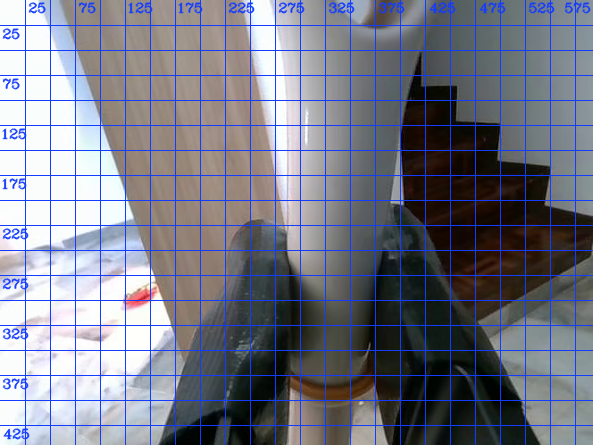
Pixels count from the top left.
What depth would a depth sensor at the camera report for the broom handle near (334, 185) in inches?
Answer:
2.6 inches
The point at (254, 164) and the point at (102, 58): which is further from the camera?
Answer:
the point at (254, 164)
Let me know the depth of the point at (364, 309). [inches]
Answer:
3.1 inches
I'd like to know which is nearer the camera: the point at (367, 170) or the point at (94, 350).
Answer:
the point at (367, 170)
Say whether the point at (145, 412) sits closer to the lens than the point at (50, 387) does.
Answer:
yes
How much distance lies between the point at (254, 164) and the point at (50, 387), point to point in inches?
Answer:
42.3 inches
